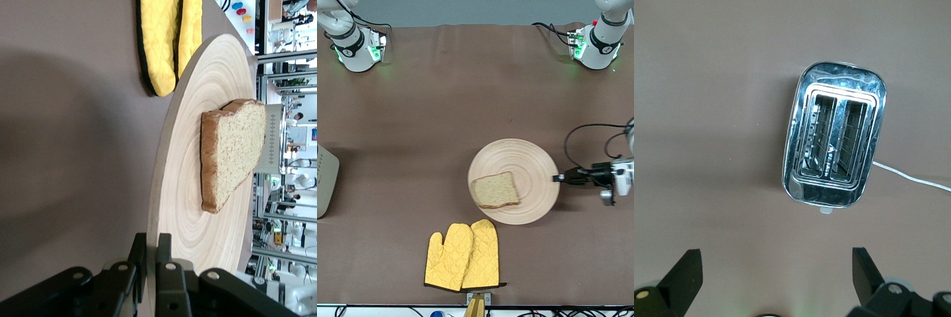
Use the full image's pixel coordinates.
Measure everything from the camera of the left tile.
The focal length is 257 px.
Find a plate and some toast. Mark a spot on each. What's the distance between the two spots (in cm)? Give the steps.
Plate: pixel (193, 218), depth ~ 24.5 cm
Toast: pixel (233, 154), depth ~ 26.6 cm
Gap across the image ~ 7.5 cm
Depth gap = 26.6 - 24.5 = 2.1 cm
Straight-line distance = sqrt(gap across the image**2 + depth gap**2) = sqrt(7.5**2 + 2.1**2) = 7.8 cm
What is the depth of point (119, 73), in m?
0.334
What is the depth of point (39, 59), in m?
0.229
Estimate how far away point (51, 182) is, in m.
0.245
